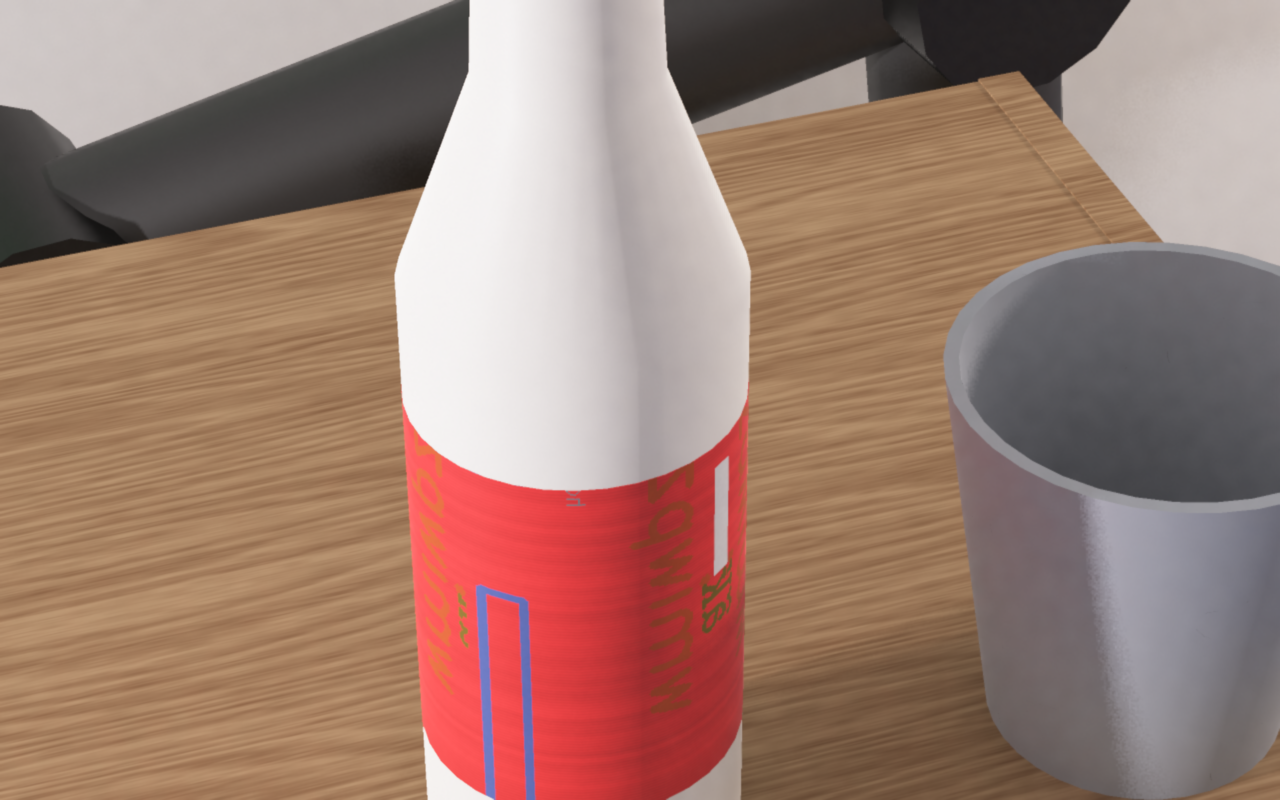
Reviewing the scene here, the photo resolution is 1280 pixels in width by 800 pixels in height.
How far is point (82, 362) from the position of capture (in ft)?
2.468

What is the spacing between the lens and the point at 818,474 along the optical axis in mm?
717

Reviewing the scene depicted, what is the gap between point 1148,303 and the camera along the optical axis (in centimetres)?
64.5

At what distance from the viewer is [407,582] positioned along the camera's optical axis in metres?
0.688

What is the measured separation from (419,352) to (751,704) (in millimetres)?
157

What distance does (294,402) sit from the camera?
29.11 inches

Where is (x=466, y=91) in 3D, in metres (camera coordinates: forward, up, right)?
(0.514, 0.050, -0.028)

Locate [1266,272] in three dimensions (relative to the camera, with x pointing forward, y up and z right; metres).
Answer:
(0.633, 0.025, 0.124)

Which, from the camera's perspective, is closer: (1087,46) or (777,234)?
(777,234)

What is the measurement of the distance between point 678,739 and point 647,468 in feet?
0.211

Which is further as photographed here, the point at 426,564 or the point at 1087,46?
the point at 1087,46

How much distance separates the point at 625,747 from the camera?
0.565 m

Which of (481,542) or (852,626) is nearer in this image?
(481,542)

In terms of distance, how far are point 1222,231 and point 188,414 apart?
27.79 inches

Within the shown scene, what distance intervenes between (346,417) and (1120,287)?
190 millimetres

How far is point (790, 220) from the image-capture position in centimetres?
79.8

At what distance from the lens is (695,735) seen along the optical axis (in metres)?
0.573

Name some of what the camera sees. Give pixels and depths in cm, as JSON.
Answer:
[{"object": "cup", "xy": [1113, 583], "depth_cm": 59.0}]
